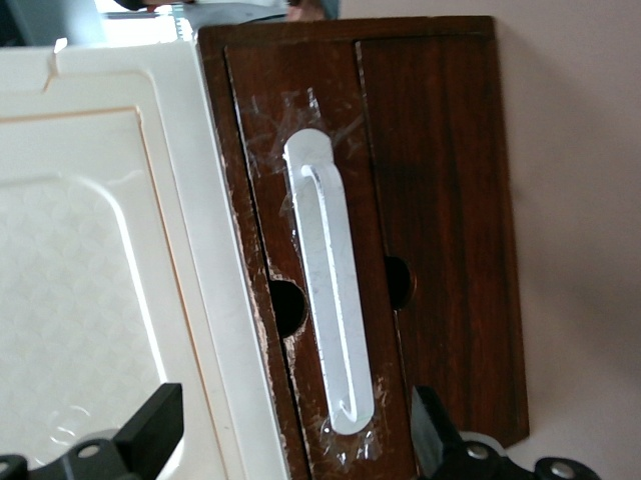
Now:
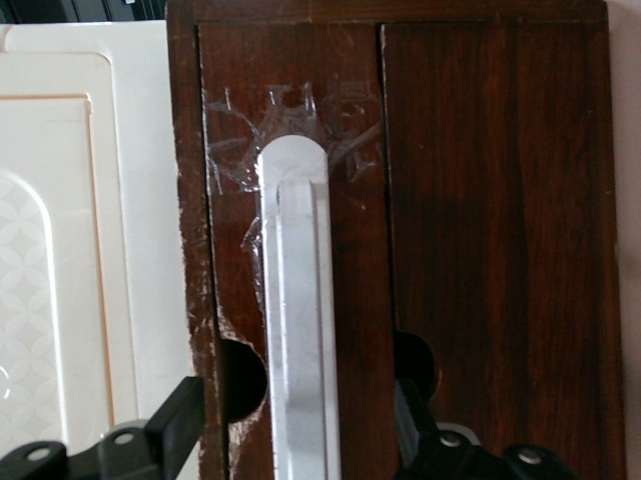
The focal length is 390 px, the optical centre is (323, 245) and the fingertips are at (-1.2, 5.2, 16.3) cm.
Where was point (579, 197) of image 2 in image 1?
[488, 154]
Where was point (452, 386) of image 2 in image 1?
[423, 286]
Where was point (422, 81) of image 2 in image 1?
[387, 82]
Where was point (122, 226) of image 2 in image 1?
[182, 210]
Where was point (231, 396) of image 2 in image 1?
[283, 319]
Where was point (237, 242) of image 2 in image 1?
[276, 210]
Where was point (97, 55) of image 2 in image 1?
[140, 74]
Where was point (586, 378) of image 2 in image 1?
[498, 268]
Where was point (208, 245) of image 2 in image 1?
[255, 215]
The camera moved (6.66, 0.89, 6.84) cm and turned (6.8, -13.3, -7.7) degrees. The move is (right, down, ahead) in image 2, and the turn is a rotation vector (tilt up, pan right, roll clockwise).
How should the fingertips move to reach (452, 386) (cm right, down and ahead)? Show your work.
In image 1: (423, 286)
Lens distortion: small
With the camera's turn undone = (423, 286) rotated by (-6.8, 13.3, 7.7) degrees = (520, 361)
Shift in x = 520 − 452 = 68 px
Pixels from centre = 520 − 323 = 197 px
Depth = (focal length × move right − pixels from centre × move ahead) / shift = (390 × 6.66 − 197 × 6.84) / 68 = (2597.4 − 1347.48) / 68 = 1249.92 / 68 = 18.4 cm
Right of the camera = (x − centre x) × depth / focal length = (452 − 323) × 18.4 / 390 = 6.1 cm
Down from the camera = (y − centre y) × depth / focal length = (386 − 245) × 18.4 / 390 = 6.7 cm
Offset = (right, down, depth) − fingertips = (6.1, 6.7, 18.4) − (-1.2, 5.2, 16.3) = (7.3, 1.5, 2.1) cm
Between the fingers? no
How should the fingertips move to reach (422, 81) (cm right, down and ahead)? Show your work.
In image 1: (387, 82)
Lens distortion: small
With the camera's turn undone = (387, 82) rotated by (-6.8, 13.3, 7.7) degrees = (500, 141)
Shift in x = 500 − 422 = 78 px
Pixels from centre = 500 − 323 = 177 px
Depth = (focal length × move right − pixels from centre × move ahead) / shift = (390 × 6.66 − 177 × 6.84) / 78 = (2597.4 − 1210.68) / 78 = 1386.72 / 78 = 17.8 cm
Right of the camera = (x − centre x) × depth / focal length = (422 − 323) × 17.8 / 390 = 4.5 cm
Down from the camera = (y − centre y) × depth / focal length = (81 − 245) × 17.8 / 390 = -7.5 cm
Offset = (right, down, depth) − fingertips = (4.5, -7.5, 17.8) − (-1.2, 5.2, 16.3) = (5.7, -12.7, 1.5) cm
Between the fingers? no
